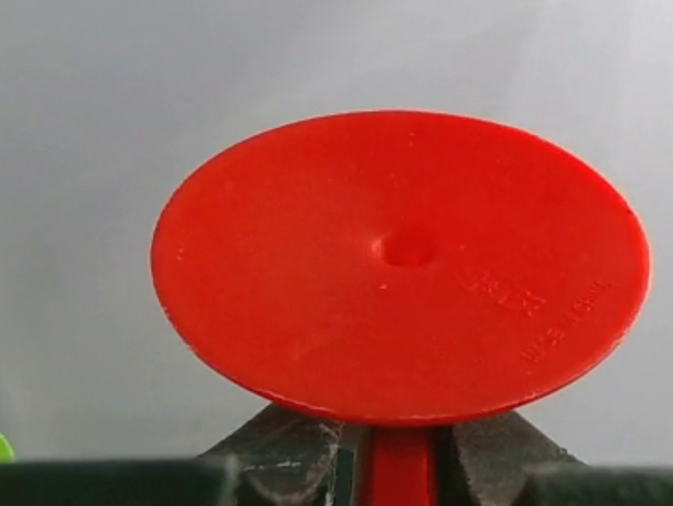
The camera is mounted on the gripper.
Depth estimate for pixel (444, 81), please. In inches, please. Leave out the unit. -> 29.2
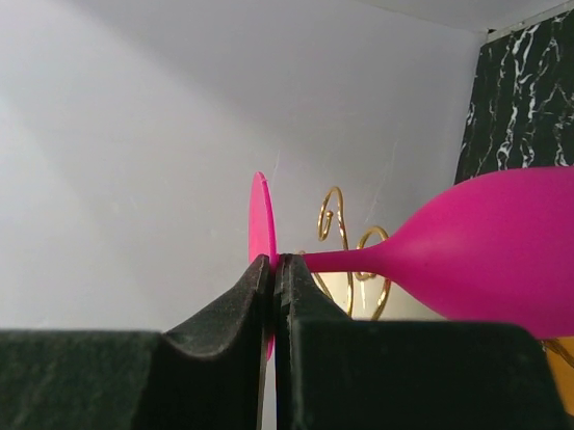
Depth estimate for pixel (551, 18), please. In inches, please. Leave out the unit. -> 21.9
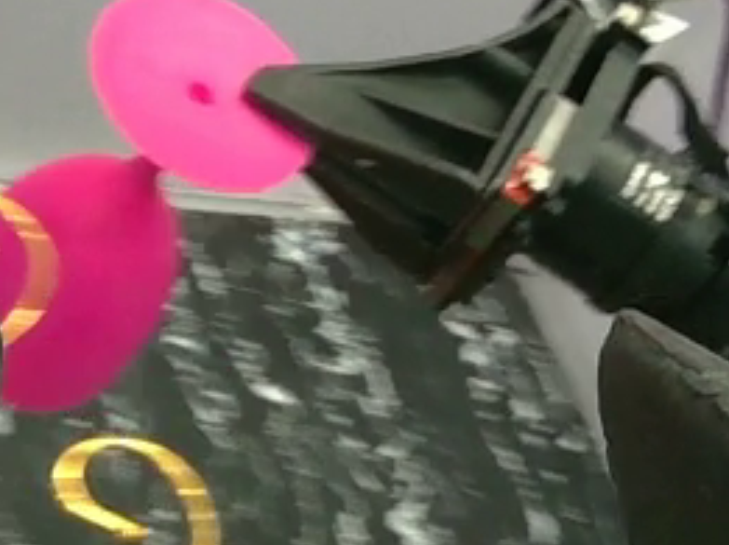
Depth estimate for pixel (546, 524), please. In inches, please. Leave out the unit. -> 34.8
